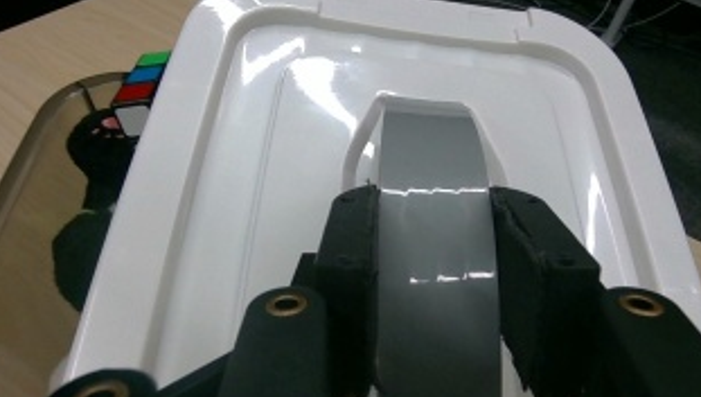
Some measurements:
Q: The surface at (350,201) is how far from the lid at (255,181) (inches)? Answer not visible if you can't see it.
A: 2.3 inches.
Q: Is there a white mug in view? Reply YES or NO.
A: NO.
